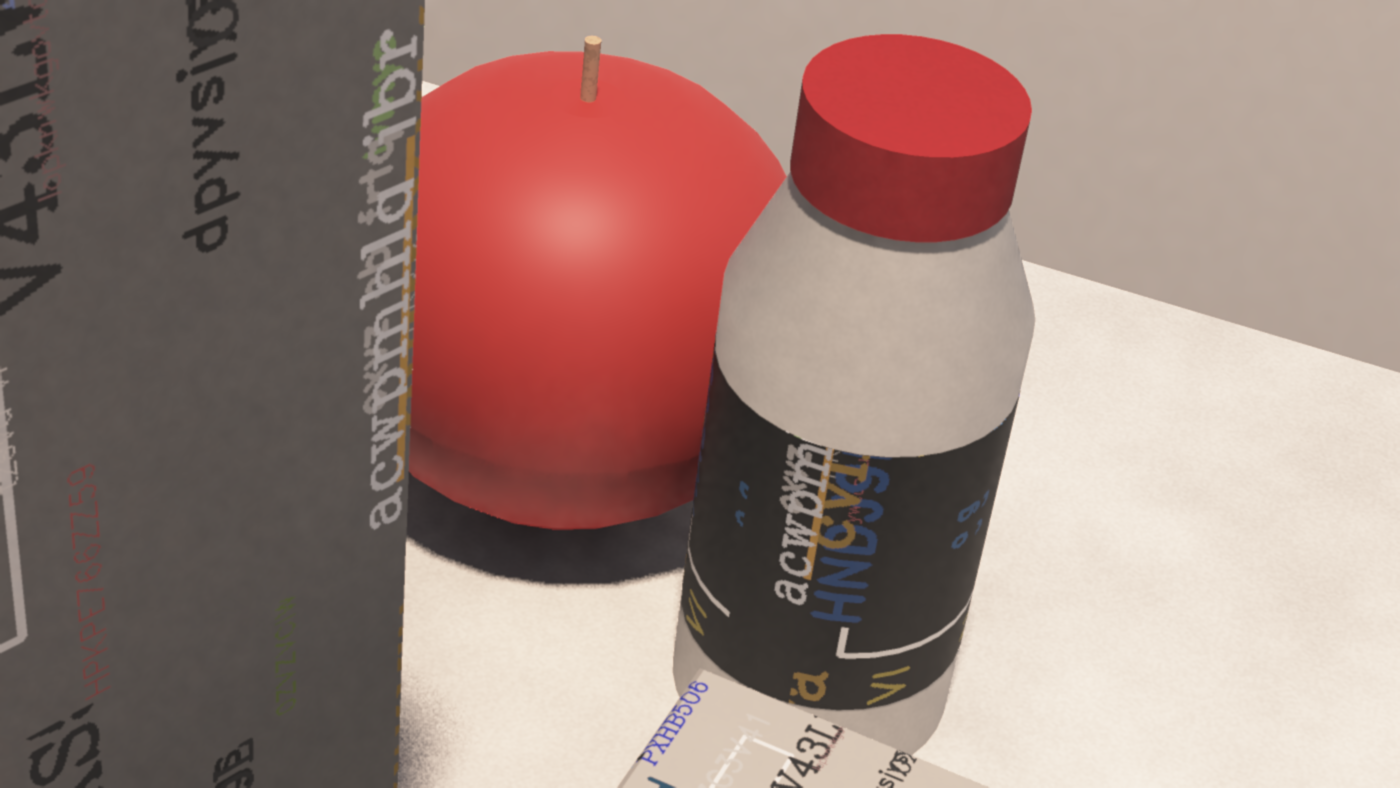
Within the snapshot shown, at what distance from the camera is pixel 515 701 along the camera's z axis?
36.6cm

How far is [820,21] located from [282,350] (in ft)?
1.804

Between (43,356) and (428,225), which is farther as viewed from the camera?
(428,225)

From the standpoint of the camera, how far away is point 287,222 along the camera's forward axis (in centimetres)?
23.1

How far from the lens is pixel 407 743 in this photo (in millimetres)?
357

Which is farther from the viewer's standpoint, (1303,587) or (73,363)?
(1303,587)

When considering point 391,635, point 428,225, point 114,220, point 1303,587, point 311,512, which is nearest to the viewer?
point 114,220

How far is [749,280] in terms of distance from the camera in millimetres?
322

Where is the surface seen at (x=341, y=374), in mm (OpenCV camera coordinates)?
(-37, -2, 249)

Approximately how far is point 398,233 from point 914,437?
0.322 feet

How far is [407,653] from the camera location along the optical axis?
1.219 feet

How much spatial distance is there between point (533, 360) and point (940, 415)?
0.066 metres

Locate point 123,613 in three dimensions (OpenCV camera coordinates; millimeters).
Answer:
(-58, 22, 243)

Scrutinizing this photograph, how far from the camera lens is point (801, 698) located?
350mm

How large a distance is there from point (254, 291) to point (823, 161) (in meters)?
0.096

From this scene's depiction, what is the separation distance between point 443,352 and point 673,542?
0.063 metres

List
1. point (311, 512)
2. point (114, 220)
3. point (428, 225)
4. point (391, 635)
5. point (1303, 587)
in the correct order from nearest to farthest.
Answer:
point (114, 220) < point (311, 512) < point (391, 635) < point (428, 225) < point (1303, 587)

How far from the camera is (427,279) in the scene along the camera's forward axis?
0.355m

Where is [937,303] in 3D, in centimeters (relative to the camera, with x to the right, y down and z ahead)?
(3.1, -1.2, 31.1)

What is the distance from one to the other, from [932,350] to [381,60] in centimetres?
10.7

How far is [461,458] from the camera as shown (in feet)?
1.196

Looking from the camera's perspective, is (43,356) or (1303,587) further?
(1303,587)

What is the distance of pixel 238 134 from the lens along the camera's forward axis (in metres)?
0.220
